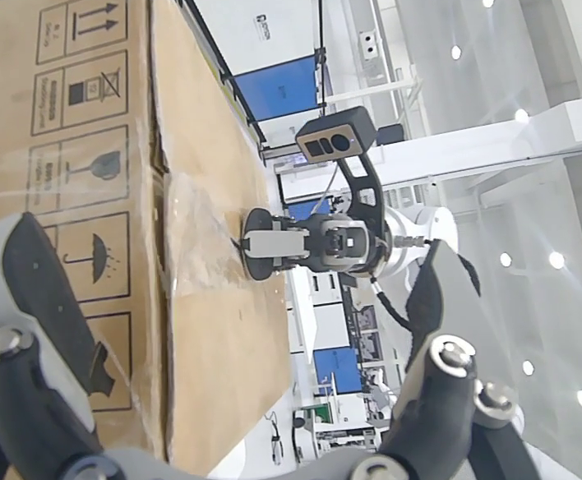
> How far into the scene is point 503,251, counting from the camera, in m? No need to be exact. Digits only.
6.1
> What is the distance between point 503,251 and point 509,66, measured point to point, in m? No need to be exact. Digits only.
2.6
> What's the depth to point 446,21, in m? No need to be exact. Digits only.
5.9
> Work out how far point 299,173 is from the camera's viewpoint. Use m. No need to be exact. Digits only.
5.9
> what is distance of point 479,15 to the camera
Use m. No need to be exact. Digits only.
5.4
